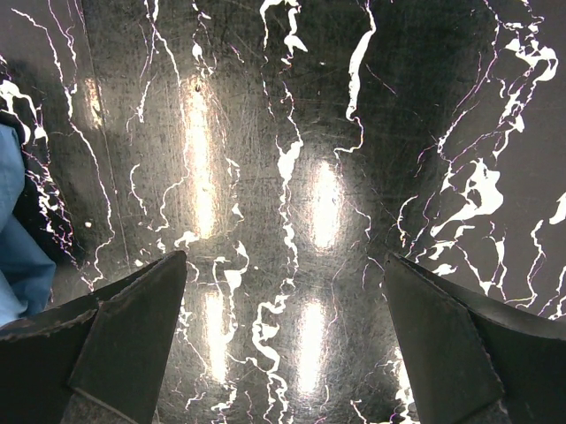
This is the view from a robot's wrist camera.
Q: how far left or right do the fingers have to go to be in line with the blue cloth at (26, 268)
Answer in a sentence.
A: Measured sideways from the fingers, the position of the blue cloth at (26, 268) is 20.2 cm left.
Q: How far forward along the tool axis does the blue cloth at (26, 268) sit relative to the gripper's fingertips? Answer in a sentence.
A: In the gripper's forward direction, the gap from the tips to the blue cloth at (26, 268) measures 6.1 cm.
